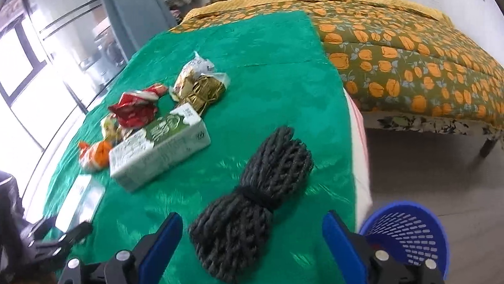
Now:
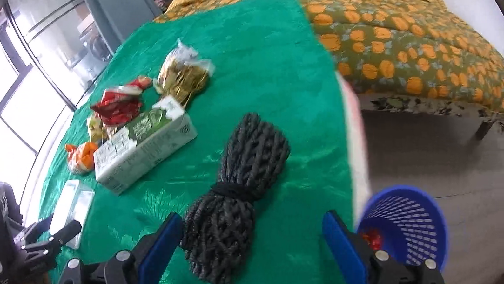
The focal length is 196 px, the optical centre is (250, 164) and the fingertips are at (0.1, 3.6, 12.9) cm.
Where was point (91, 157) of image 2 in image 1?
[105, 155]
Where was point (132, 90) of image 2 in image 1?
[150, 95]
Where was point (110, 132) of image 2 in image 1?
[124, 134]
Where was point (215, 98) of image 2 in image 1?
[229, 108]
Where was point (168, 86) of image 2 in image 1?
[185, 94]
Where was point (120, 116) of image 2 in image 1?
[136, 119]
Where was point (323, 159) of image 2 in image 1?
[327, 168]
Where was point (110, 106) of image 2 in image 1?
[127, 109]
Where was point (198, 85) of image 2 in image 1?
[213, 96]
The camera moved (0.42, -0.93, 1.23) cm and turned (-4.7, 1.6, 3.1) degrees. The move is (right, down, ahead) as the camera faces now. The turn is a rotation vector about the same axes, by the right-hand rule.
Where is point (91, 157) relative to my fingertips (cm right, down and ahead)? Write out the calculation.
Match in image 1: (105, 155)
Lens distortion: too large to triangulate
Depth by eye ≈ 22.0 cm
Right of the camera ≈ -23.8 cm
Down from the camera ≈ -1.1 cm
Offset = (right, down, depth) - fingertips = (-23.8, -1.1, 22.0) - (0.1, 3.6, 12.9) = (-23.9, -4.7, 9.1) cm
Would closing now pinch that exact spot? no
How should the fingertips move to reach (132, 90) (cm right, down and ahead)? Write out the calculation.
Match in image 1: (150, 95)
Lens distortion: too large to triangulate
Depth by eye ≈ 23.7 cm
Right of the camera ≈ -17.5 cm
Down from the camera ≈ -11.0 cm
Offset = (right, down, depth) - fingertips = (-17.5, -11.0, 23.7) - (0.1, 3.6, 12.9) = (-17.6, -14.6, 10.8) cm
Would closing now pinch that exact spot? no
